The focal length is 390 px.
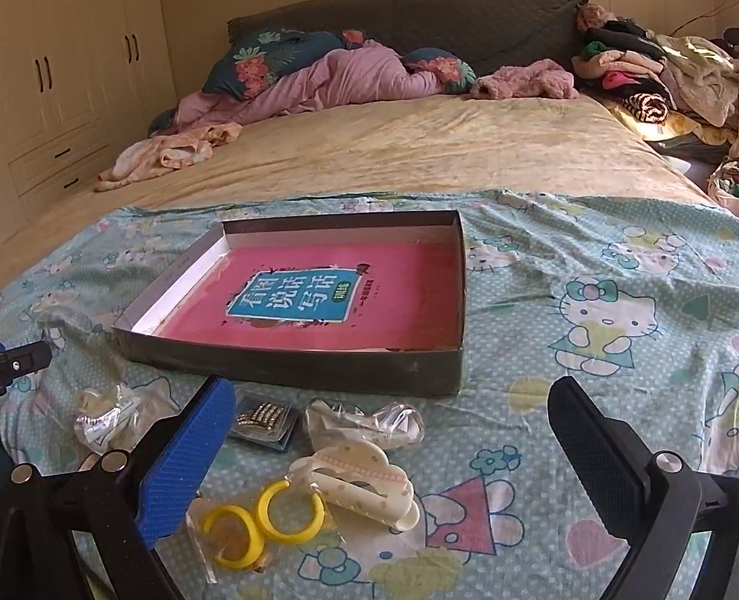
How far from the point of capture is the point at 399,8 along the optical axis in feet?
5.413

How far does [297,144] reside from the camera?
959 millimetres

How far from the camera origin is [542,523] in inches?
6.58

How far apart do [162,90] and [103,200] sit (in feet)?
7.120

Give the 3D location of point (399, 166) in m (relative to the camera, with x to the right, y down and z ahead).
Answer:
(0.054, -0.246, 0.679)

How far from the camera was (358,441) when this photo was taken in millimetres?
211

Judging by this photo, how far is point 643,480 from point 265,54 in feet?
5.546

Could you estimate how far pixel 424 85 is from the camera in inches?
54.43

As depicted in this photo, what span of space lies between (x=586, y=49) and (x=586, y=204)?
1.461 meters

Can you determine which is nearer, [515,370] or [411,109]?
[515,370]

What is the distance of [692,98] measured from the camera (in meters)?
0.982

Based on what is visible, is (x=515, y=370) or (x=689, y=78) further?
(x=689, y=78)

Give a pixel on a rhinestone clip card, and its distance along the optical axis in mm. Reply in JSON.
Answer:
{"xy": [264, 418], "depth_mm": 245}

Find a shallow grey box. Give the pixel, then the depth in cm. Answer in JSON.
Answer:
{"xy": [295, 366], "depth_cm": 26.4}

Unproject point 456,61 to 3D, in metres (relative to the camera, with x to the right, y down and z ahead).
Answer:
(0.349, -0.985, 1.347)

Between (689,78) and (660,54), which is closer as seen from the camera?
(689,78)

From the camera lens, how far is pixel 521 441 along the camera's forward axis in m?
0.214

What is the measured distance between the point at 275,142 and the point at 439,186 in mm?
656

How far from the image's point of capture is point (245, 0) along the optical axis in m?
1.931
